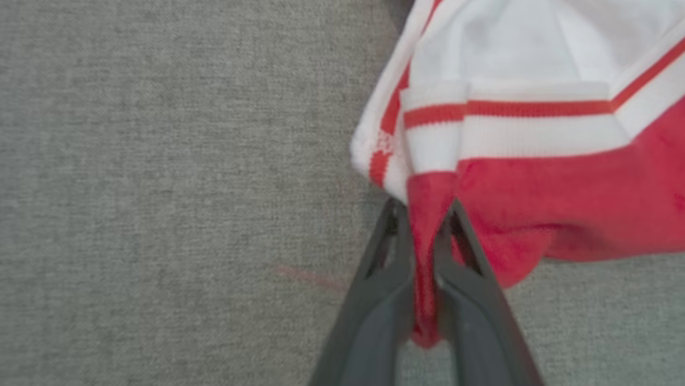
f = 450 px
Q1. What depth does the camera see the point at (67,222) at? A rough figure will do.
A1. 14 centimetres.

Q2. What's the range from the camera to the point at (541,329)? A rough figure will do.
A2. 13 centimetres.

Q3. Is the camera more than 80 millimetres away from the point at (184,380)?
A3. Yes.

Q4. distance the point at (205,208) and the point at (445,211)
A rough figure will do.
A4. 7 centimetres.

